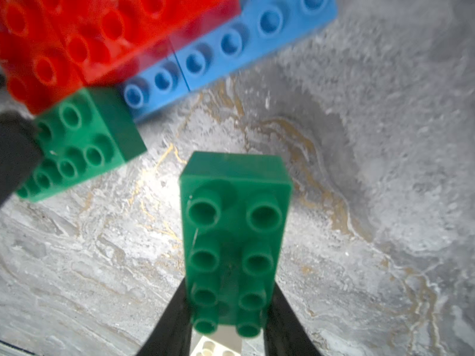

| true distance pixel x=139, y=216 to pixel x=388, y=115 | 16.3 centimetres. |
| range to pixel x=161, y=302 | 17.2 centimetres. |
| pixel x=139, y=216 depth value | 14.2 centimetres. |
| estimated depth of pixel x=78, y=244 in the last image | 15.8 centimetres. |
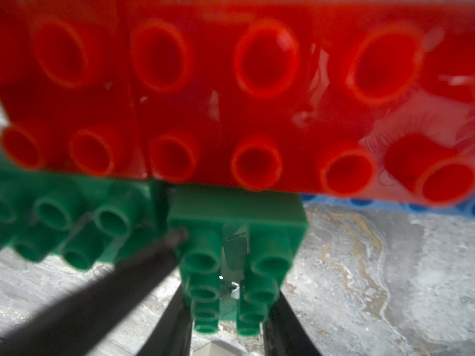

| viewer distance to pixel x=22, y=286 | 15.6 centimetres. |
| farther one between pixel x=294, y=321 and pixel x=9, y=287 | Pixel x=9, y=287. |
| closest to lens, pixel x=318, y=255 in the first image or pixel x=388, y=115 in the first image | Pixel x=388, y=115 in the first image. |
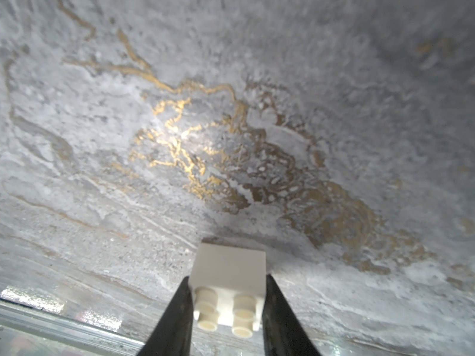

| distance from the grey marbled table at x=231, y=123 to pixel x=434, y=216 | 7.8 centimetres. |
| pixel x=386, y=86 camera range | 5.5 centimetres. |
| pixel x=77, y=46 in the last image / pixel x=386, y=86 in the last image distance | 9.0 centimetres. |
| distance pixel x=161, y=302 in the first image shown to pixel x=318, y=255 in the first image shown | 13.5 centimetres. |
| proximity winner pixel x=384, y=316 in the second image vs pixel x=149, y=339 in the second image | Pixel x=149, y=339 in the second image. |
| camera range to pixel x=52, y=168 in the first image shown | 9.1 centimetres. |
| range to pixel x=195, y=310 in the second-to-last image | 7.5 centimetres. |
